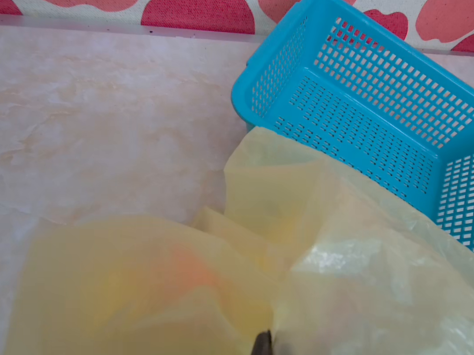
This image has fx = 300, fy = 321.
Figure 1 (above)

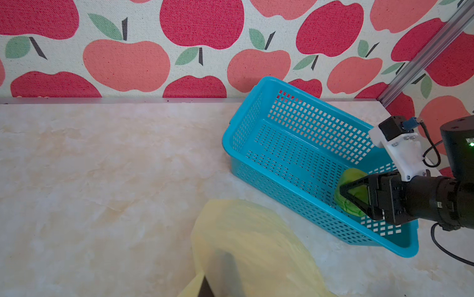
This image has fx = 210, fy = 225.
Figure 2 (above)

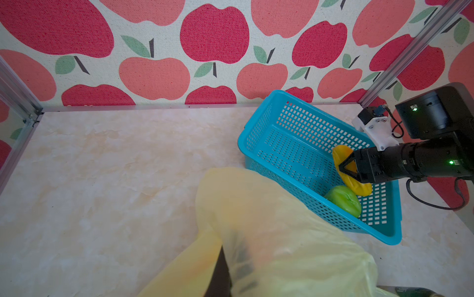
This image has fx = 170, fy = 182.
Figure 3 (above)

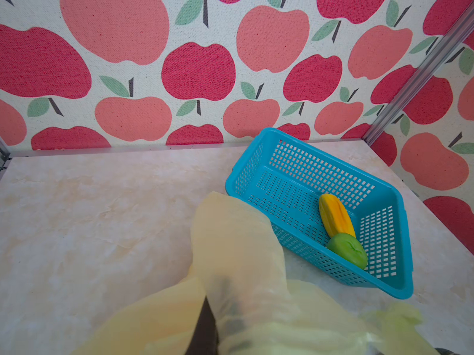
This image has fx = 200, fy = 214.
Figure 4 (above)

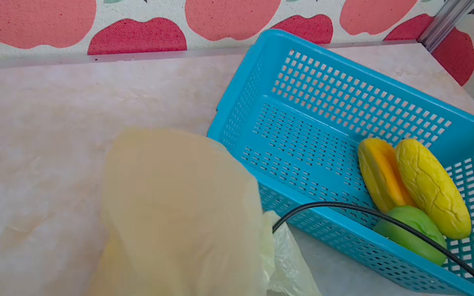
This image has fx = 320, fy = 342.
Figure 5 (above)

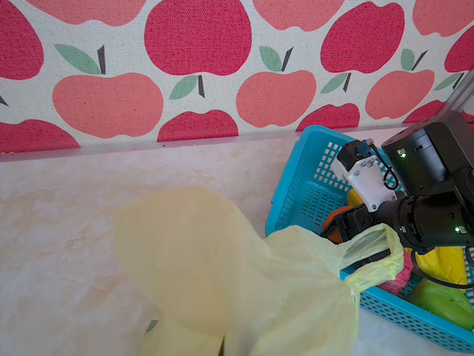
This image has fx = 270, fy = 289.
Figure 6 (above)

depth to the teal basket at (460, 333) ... 29.2 centimeters
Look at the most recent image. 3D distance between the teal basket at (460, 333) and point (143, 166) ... 52.5 centimeters
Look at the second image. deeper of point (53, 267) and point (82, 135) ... point (82, 135)
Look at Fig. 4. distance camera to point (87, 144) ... 51.6 centimeters
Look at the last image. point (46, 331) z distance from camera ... 32.9 centimeters
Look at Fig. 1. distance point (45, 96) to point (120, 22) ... 17.0 centimeters
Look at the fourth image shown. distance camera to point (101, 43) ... 37.6 centimeters
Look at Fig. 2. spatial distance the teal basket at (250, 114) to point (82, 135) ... 36.2 centimeters
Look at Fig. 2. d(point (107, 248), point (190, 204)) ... 14.9 centimeters
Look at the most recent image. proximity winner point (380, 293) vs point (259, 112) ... point (380, 293)
